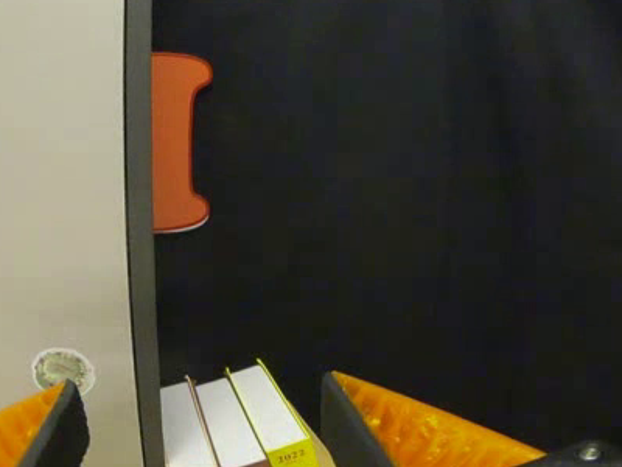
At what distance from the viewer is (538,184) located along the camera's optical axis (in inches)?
31.90

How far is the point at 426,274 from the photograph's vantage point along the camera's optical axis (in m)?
0.943

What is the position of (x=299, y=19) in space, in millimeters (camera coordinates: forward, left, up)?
(740, 6, 392)

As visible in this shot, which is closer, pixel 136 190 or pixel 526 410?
pixel 136 190

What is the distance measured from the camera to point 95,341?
30.3cm

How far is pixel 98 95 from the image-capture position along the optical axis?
0.259 meters

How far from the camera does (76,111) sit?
0.256 meters

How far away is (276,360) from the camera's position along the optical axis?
853 mm

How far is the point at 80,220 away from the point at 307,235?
561 millimetres

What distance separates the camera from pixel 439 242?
94.0 cm

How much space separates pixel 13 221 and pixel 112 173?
7.2 centimetres

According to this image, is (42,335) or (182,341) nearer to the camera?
(42,335)

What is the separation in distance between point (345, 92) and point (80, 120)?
60.7 cm

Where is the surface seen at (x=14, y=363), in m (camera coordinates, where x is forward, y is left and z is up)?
(0.285, 0.193, -0.111)

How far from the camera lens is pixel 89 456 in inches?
12.94

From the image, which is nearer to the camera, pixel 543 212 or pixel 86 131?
pixel 86 131

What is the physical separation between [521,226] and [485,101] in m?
0.267

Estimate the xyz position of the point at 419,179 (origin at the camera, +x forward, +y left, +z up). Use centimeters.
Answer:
(89.2, -20.1, 10.4)

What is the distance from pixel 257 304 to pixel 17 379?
1.752 feet

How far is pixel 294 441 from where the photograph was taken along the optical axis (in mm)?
407

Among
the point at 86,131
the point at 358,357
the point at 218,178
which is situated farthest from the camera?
the point at 358,357

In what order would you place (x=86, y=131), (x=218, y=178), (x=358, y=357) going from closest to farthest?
(x=86, y=131)
(x=218, y=178)
(x=358, y=357)

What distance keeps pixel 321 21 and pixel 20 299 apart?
694 mm
